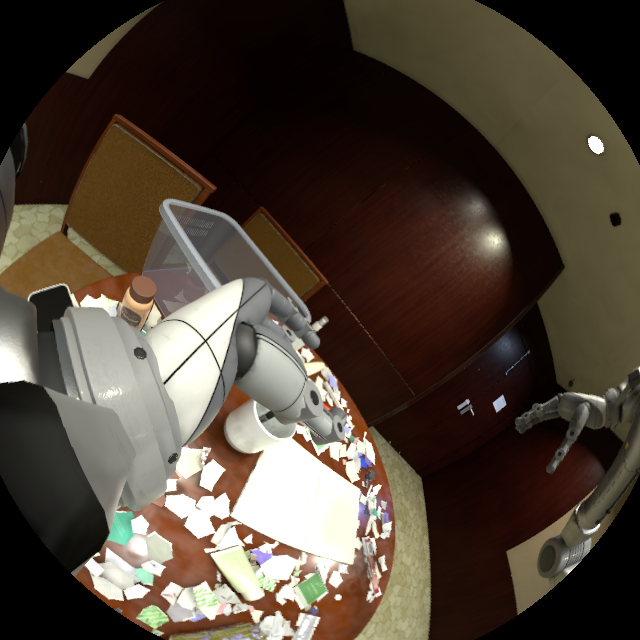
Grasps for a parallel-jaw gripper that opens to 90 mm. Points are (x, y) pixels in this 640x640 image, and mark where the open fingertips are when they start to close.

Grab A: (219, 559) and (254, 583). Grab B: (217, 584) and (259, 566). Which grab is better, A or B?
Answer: B

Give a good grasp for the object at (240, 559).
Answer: [[217, 580], [255, 564]]

